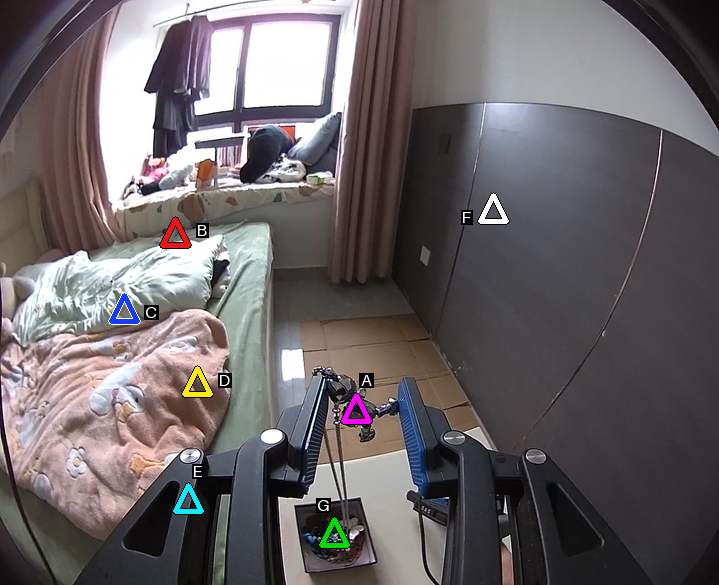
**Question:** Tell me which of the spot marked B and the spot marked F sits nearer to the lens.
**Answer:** The spot marked F.

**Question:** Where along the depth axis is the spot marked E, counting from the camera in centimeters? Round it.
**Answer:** 5 cm.

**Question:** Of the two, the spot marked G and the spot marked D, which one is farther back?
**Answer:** The spot marked D.

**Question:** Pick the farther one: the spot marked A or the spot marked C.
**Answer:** The spot marked C.

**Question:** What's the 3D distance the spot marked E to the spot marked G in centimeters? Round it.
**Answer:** 40 cm.

